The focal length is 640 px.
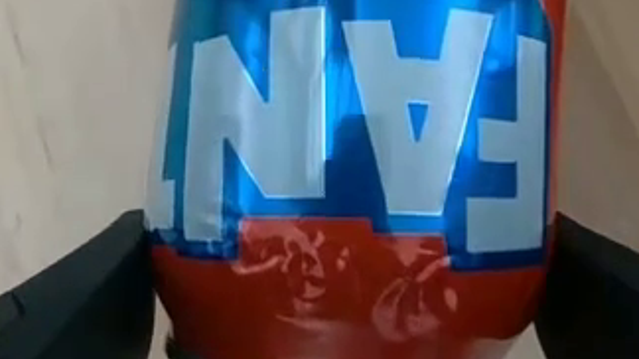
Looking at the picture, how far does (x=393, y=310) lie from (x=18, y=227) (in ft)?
0.32

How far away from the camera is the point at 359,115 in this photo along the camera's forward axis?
0.263 ft

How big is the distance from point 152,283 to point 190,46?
0.04 m

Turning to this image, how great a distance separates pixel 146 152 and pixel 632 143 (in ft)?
0.36

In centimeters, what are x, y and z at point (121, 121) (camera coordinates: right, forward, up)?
(-4.5, 14.3, 1.3)

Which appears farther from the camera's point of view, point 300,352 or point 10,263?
point 10,263

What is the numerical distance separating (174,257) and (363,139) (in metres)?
0.03

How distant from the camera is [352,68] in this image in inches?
3.17

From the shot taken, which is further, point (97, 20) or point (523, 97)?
point (97, 20)

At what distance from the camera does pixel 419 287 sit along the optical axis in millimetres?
80

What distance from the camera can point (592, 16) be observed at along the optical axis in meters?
0.15

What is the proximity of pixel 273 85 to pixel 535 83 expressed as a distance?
37 millimetres

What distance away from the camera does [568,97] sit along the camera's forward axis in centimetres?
14.8

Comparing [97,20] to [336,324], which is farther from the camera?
[97,20]

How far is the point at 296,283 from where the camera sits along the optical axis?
3.18 inches

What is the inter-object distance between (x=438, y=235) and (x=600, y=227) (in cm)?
8.2

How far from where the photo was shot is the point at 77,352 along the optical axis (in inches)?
2.80

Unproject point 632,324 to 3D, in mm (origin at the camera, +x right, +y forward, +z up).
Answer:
(37, 79, -17)

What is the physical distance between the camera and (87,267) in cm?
8.2

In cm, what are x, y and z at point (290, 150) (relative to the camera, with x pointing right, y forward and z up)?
(-0.4, 8.1, 0.4)

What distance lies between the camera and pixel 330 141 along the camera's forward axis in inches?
3.16
